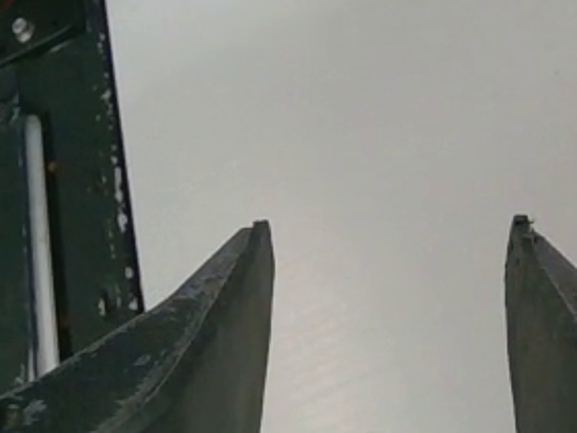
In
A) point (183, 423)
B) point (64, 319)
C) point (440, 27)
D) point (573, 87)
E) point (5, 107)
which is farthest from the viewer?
point (5, 107)

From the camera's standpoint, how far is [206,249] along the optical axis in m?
0.452

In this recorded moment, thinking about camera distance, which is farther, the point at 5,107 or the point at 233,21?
the point at 5,107

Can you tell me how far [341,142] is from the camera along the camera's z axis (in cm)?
43.6

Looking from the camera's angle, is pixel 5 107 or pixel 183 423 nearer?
pixel 183 423

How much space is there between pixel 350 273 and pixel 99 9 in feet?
0.823

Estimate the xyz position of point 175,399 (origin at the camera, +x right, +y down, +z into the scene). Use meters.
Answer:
(-0.010, 0.016, 0.084)

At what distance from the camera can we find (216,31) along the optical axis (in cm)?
49.8

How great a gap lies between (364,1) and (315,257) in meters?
0.140

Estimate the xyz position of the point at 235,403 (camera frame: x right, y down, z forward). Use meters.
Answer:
(-0.006, 0.023, 0.111)

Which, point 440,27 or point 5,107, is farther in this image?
point 5,107

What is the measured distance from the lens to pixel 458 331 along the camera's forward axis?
0.377 m

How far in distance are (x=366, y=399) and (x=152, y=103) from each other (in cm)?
21.2

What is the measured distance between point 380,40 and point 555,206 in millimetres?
131

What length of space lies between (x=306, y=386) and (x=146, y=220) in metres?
0.132

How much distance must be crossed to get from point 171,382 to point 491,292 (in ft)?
0.998

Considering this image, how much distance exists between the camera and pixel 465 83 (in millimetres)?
415

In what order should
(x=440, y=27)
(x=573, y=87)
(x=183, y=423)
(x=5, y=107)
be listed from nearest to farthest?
(x=183, y=423) < (x=573, y=87) < (x=440, y=27) < (x=5, y=107)

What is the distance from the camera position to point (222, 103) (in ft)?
1.571

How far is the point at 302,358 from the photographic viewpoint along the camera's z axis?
0.407 m

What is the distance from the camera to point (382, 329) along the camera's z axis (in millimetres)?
393

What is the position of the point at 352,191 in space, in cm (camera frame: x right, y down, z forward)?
(3.2, -1.2, 42.4)

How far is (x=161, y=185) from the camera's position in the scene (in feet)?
1.572
